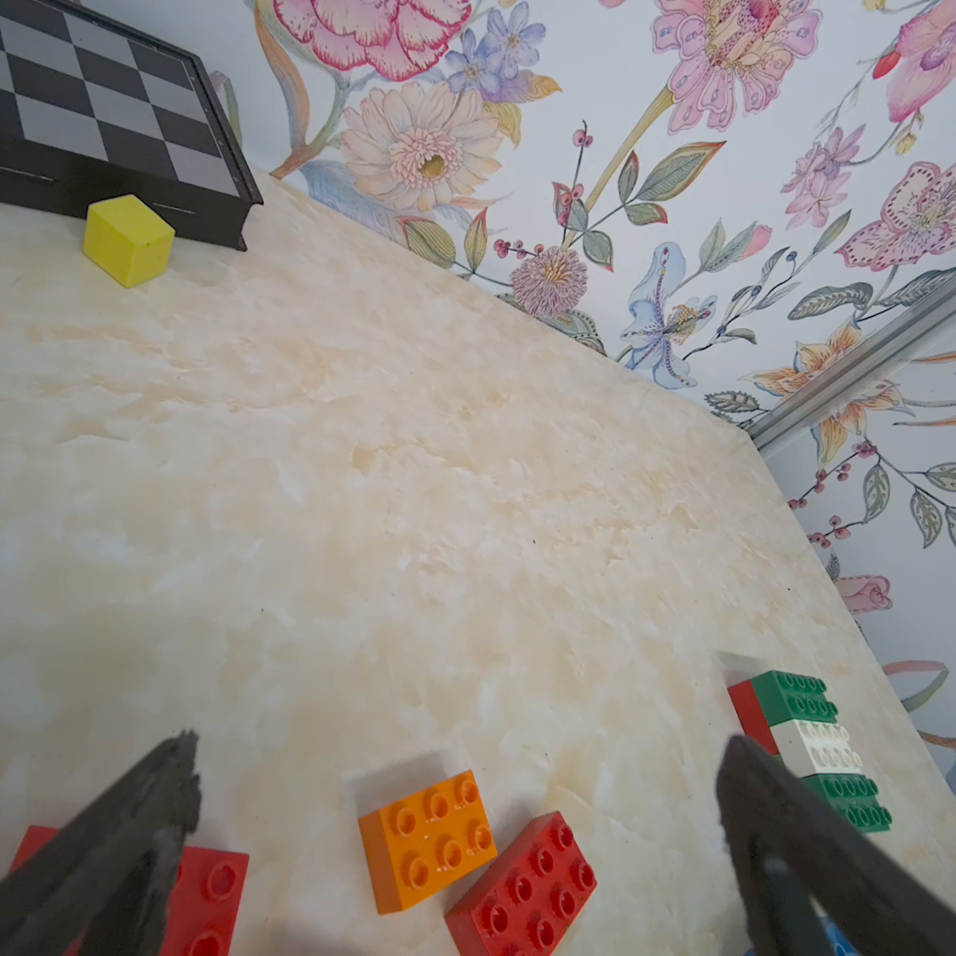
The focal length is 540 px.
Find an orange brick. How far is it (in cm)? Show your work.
Location: (427, 838)
Endpoints: (370, 868), (487, 818)
Span in pixels = √((487 − 370)² + (868 − 818)²) = 127 px
Physical span ≈ 5.0 cm
Distance = focal length × physical span ÷ span in pixels = 540 × 5.0 ÷ 127 = 21.3 cm
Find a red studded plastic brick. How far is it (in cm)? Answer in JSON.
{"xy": [517, 914], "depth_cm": 21.2}
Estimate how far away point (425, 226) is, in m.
0.530
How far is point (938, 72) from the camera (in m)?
0.489
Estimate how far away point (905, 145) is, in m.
0.537
